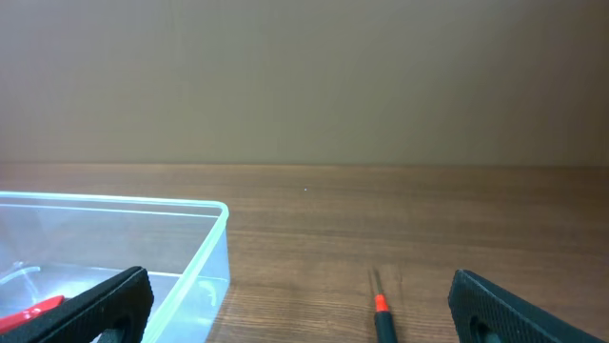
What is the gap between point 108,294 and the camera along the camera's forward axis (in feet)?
0.244

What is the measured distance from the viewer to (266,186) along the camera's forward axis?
22.25 inches

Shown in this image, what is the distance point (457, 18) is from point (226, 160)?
507 mm

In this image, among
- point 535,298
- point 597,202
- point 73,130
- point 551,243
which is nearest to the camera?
point 535,298

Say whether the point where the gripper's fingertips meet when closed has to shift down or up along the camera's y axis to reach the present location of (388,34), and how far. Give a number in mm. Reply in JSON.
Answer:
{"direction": "up", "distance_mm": 269}

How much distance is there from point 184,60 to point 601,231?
714 millimetres

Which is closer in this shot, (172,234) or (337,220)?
(172,234)

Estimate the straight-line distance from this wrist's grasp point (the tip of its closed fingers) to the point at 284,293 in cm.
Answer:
26.2

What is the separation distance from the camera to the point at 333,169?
0.623 m

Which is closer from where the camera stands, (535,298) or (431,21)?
(535,298)

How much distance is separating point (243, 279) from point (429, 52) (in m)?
0.477

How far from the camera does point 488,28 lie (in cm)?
51.2

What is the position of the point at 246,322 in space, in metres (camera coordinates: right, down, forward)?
(-0.054, 0.150, 0.304)

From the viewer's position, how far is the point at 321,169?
62.5cm

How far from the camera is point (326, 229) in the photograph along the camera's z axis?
0.438m

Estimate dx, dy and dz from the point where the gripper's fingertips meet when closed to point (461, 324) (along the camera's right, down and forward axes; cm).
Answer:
(4.7, 1.0, -0.6)

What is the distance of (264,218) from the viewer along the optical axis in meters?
0.470

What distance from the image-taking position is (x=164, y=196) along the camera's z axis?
54.7 cm

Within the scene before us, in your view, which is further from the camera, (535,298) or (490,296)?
(535,298)

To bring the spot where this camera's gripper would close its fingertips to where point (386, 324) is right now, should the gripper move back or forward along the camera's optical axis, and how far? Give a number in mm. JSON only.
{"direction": "forward", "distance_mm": 190}

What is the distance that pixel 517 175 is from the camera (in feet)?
1.857

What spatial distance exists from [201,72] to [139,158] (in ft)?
0.835

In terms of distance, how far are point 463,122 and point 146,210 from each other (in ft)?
1.816

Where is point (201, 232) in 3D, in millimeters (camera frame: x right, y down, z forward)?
(-107, 67, 330)

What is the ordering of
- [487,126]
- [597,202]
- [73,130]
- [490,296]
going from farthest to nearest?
1. [73,130]
2. [487,126]
3. [597,202]
4. [490,296]

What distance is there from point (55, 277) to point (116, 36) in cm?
44.2

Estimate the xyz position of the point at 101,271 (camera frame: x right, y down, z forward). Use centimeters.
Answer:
(-24.7, 12.4, 37.6)
